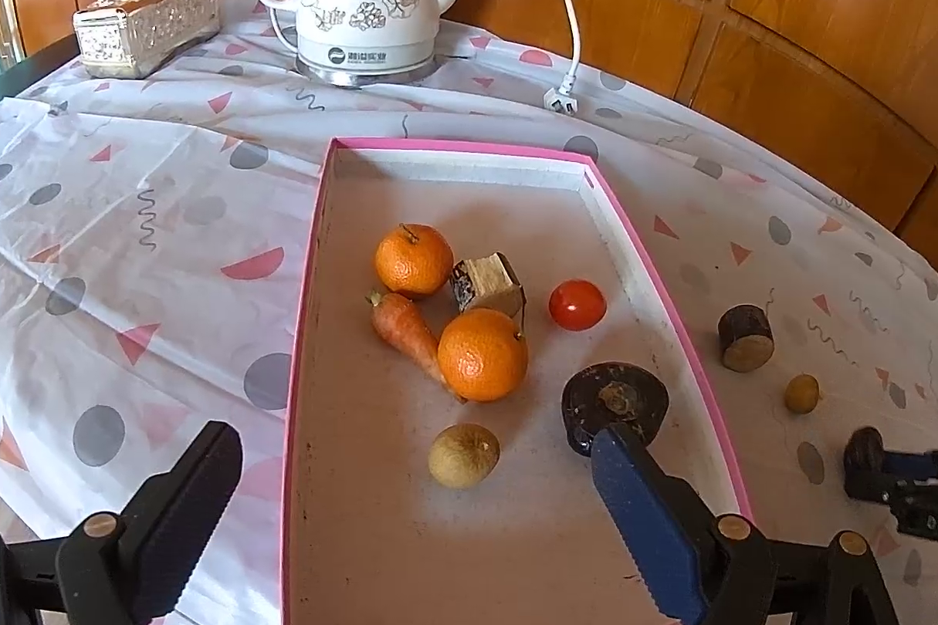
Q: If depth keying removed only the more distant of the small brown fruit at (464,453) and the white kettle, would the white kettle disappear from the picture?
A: yes
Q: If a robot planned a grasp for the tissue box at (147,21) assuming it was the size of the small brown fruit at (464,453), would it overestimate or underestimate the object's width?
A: underestimate
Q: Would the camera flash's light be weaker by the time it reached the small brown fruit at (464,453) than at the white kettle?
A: no
